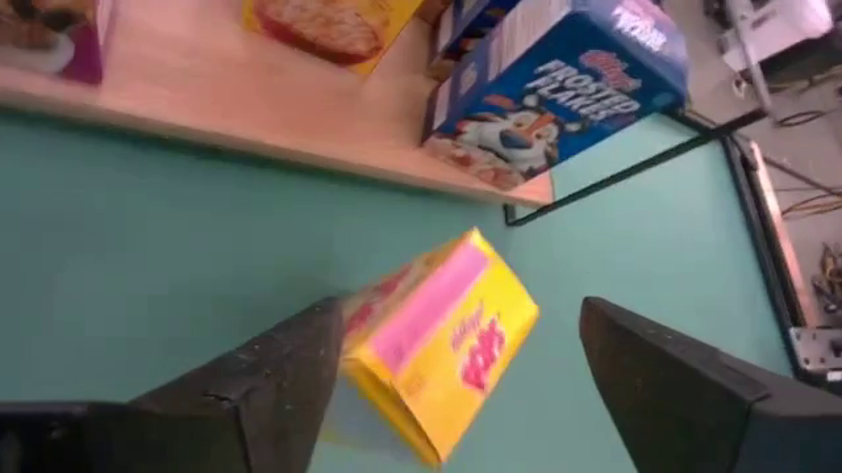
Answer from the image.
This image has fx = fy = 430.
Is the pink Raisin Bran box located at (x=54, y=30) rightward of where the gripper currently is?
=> No.
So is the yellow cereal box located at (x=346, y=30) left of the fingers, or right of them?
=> Left.
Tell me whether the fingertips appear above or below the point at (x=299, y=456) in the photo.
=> Above.
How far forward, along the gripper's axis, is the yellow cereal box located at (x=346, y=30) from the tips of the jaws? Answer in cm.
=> 14.6 cm.
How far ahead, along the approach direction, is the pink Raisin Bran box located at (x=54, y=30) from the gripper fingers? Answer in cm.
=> 6.3 cm.
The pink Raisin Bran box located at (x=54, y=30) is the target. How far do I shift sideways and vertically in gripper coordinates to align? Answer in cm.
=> Left 13.7 cm, up 7.3 cm.
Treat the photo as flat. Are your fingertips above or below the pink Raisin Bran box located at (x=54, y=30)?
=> Below.
